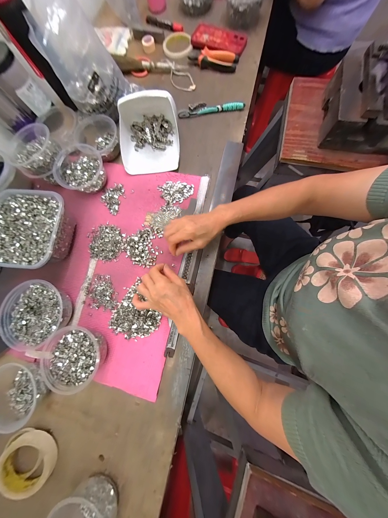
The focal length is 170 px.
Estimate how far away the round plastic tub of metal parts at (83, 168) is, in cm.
42.4
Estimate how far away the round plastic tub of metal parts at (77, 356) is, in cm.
34.2
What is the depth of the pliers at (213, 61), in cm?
50.9
